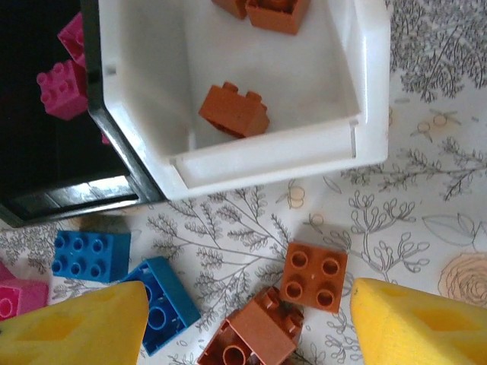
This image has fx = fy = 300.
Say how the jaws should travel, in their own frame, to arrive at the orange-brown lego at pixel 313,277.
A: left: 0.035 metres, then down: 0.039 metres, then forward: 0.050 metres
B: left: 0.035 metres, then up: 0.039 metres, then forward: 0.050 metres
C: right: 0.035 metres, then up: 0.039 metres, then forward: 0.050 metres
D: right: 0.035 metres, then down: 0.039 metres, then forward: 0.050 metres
D
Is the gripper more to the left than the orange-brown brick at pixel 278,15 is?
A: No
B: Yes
B
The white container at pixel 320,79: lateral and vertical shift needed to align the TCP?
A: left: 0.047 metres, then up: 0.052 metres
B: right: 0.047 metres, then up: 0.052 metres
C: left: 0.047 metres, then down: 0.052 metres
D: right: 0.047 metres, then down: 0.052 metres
B
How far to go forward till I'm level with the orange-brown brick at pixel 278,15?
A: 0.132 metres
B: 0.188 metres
A
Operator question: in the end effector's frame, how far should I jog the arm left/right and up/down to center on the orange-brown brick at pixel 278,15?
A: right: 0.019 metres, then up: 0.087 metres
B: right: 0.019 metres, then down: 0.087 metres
A
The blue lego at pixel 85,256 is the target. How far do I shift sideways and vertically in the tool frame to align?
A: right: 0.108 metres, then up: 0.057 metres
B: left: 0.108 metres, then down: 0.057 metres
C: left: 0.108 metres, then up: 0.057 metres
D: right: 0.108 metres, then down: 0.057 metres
B
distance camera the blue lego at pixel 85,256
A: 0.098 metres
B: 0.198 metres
B
